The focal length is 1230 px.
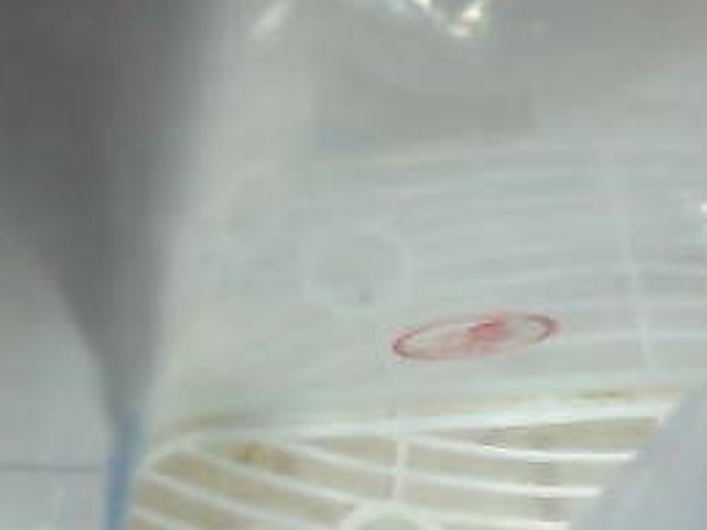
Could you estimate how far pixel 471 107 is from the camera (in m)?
0.088

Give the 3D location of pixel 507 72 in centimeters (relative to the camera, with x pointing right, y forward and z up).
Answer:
(1.1, 8.5, 1.3)

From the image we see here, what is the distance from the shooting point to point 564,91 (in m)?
0.088

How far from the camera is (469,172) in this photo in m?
0.096

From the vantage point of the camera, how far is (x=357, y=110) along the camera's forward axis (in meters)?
0.086

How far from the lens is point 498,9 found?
7.8 centimetres

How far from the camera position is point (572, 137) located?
94 mm

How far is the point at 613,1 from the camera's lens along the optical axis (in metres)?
0.079

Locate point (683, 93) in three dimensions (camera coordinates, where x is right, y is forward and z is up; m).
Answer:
(0.024, 0.090, 0.012)

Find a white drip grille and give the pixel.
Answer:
(507, 371)

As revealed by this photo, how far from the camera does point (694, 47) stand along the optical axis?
0.085m
